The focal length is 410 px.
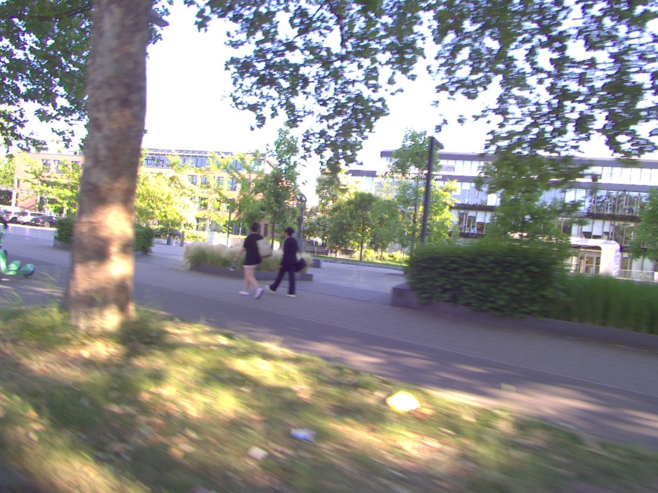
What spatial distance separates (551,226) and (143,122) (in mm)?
15519

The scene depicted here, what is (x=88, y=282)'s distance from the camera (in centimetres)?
428

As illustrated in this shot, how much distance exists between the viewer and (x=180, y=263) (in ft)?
54.4

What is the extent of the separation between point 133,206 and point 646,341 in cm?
832

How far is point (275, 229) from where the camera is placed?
20.3m

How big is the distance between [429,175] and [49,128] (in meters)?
10.6

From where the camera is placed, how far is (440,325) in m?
7.65

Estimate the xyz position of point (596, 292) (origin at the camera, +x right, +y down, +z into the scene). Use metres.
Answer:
(5.15, 0.86, 7.55)

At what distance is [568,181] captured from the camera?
838 cm

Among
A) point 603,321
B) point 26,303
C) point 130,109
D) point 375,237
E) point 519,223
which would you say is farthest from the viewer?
point 375,237

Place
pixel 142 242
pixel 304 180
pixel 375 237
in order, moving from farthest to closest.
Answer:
pixel 375 237, pixel 304 180, pixel 142 242

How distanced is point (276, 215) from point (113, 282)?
50.6 ft

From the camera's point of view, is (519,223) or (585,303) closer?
(585,303)

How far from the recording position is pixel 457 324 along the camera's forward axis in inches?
312

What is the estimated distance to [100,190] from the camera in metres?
4.31

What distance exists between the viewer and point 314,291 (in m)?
11.5

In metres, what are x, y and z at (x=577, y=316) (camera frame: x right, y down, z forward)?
(4.82, 1.30, 7.63)

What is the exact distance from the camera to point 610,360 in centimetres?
596

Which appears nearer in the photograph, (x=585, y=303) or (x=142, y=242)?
(x=585, y=303)

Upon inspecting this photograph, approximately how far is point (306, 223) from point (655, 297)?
32.4 meters

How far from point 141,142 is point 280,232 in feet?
56.4

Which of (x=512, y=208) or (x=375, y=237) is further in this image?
(x=375, y=237)

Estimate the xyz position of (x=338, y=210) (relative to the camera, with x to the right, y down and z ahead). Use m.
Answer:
(0.84, -2.80, 33.47)
